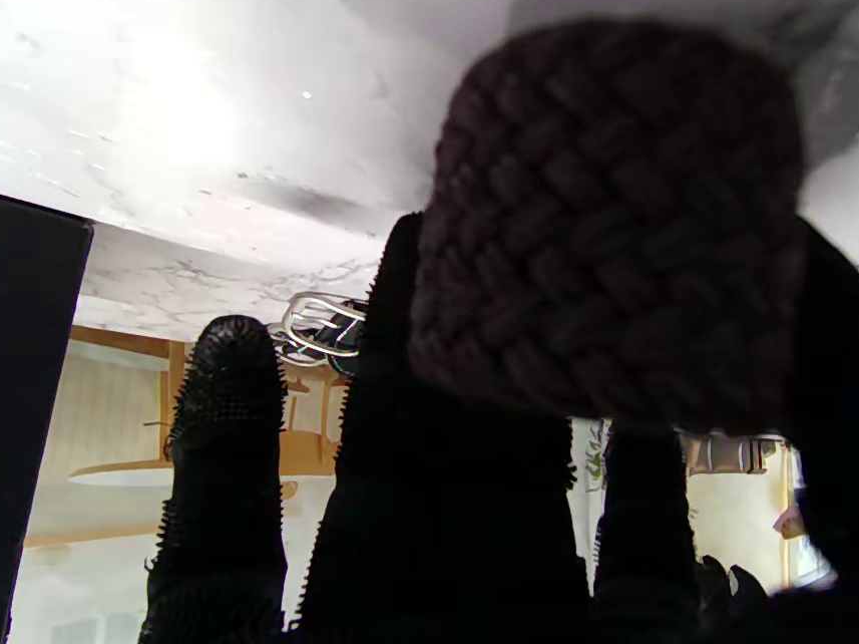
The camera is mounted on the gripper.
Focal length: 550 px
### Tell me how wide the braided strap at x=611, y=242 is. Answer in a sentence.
In reality, the braided strap at x=611, y=242 is 5 centimeters wide.

